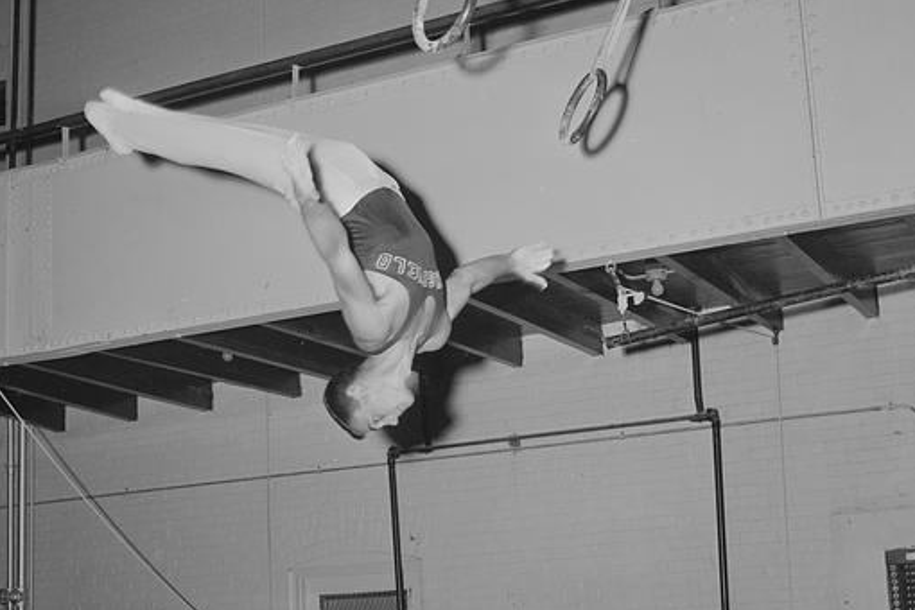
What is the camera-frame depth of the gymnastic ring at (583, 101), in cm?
458.6
